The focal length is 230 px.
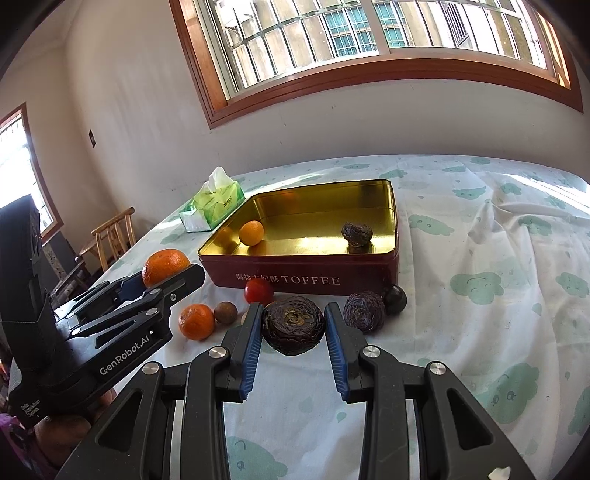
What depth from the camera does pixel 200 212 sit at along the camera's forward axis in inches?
16.86

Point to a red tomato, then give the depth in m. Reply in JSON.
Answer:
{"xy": [259, 291], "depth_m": 0.228}

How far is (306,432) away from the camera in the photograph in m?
0.123

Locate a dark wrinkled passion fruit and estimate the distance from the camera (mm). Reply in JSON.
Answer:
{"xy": [293, 325], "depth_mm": 107}

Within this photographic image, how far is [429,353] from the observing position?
0.143 meters

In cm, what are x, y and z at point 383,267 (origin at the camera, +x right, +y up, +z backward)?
(7.7, -1.4, -18.6)

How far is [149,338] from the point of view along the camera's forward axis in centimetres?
9.0

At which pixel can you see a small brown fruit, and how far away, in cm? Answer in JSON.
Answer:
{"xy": [225, 312], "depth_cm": 22.3}

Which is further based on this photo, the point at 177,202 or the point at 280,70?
the point at 177,202

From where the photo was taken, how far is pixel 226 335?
0.303 feet

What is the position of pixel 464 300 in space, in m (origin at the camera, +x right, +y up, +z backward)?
(0.159, -0.046, -0.165)

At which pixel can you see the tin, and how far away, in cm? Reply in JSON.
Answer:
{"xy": [295, 275], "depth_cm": 22.6}

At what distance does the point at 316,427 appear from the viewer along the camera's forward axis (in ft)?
0.410

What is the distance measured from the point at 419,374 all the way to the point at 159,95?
1.409 m

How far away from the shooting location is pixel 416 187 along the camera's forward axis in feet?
1.197

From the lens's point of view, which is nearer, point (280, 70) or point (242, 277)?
point (242, 277)

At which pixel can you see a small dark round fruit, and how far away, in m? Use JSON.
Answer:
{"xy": [395, 298], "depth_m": 0.178}

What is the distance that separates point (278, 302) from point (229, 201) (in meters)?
0.405

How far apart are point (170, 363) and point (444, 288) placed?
29.2 centimetres

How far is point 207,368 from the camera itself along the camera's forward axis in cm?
6.7

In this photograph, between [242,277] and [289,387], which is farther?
[242,277]

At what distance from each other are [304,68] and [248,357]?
92.8 centimetres
